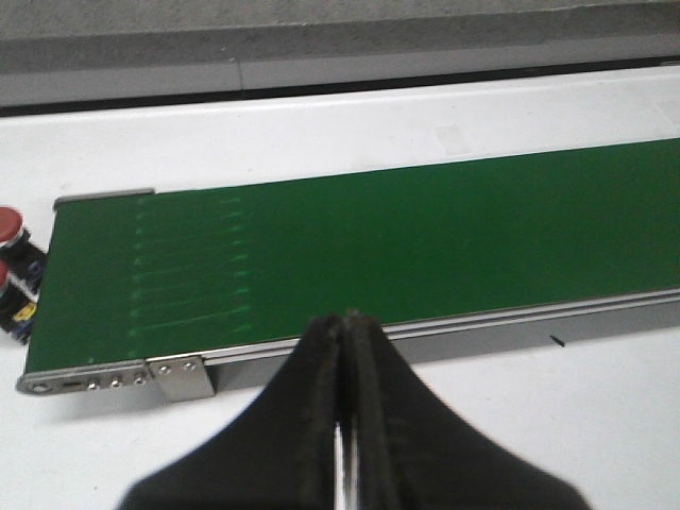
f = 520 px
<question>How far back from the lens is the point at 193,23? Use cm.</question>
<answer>roughly 53.7 cm</answer>
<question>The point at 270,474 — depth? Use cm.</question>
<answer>roughly 6.1 cm</answer>
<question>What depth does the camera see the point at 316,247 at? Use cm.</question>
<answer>roughly 40.0 cm</answer>
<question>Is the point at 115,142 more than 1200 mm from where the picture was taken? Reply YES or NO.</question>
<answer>NO</answer>
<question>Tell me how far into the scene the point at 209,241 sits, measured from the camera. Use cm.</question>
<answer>roughly 40.0 cm</answer>
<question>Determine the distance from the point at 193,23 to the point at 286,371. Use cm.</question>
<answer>roughly 52.4 cm</answer>
